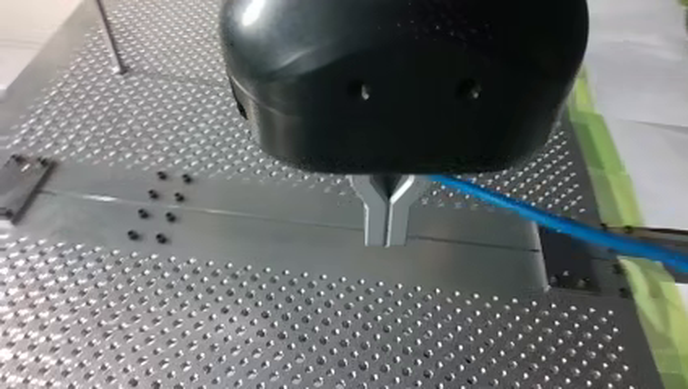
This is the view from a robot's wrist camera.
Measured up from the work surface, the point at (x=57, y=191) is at 0.0 cm.
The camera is 44.1 cm above the work surface.
